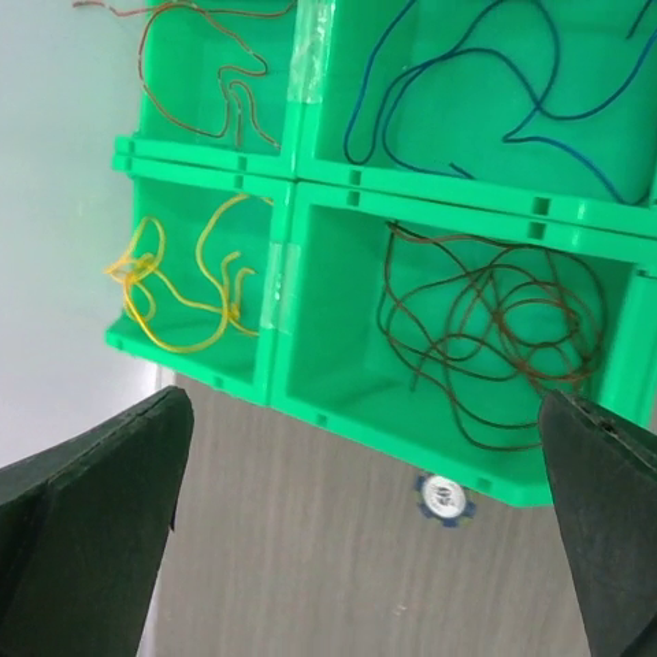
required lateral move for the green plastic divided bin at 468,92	Right
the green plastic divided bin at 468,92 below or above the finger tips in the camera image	Above
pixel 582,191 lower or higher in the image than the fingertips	Higher
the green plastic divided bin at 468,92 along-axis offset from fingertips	22 cm
